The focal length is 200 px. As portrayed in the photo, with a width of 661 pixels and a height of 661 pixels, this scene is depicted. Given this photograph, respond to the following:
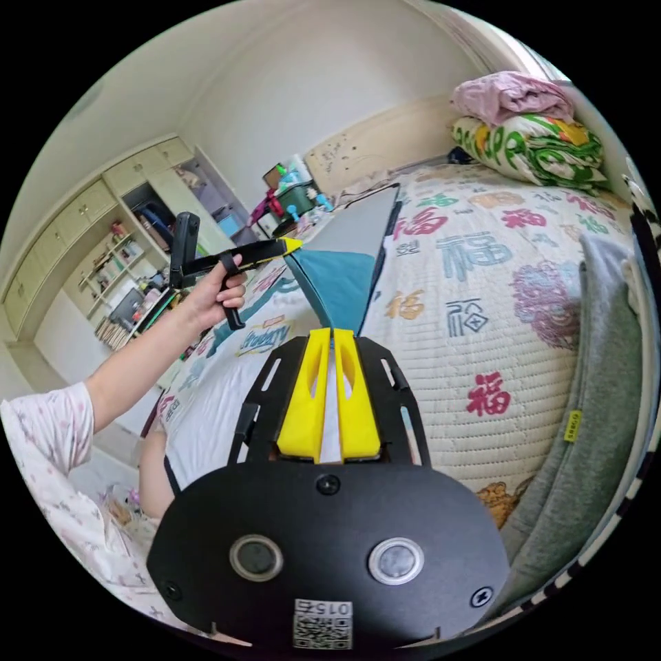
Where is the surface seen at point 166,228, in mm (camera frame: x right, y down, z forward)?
(-3152, -2114, 2678)

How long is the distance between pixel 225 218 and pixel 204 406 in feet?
15.43

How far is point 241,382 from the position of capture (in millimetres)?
598

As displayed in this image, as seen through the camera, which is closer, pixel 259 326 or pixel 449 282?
pixel 449 282

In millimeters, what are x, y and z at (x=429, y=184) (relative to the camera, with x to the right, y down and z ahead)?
(802, -1201, 1134)

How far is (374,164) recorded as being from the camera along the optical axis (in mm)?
2131

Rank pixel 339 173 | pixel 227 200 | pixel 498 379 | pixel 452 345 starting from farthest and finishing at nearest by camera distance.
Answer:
pixel 227 200 → pixel 339 173 → pixel 452 345 → pixel 498 379

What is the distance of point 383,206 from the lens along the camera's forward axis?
44.90 inches

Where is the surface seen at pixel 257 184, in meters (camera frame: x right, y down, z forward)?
(-1.413, -3.061, 3.063)

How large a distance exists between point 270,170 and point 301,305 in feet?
12.18

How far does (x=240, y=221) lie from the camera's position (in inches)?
155.73

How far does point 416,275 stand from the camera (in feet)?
1.66

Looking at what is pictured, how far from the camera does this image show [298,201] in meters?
2.68

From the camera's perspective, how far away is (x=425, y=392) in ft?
1.00

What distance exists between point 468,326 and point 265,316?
0.76m

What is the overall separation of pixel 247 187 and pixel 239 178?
0.28m

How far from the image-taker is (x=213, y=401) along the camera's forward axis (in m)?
0.63

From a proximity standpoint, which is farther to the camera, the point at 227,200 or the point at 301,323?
the point at 227,200

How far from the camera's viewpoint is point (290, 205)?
2754 mm

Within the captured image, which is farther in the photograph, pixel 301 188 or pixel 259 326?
pixel 301 188

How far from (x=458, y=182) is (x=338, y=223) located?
979 mm

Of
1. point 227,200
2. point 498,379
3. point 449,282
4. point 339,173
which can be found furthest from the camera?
point 227,200

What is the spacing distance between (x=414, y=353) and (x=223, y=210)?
523.6 centimetres
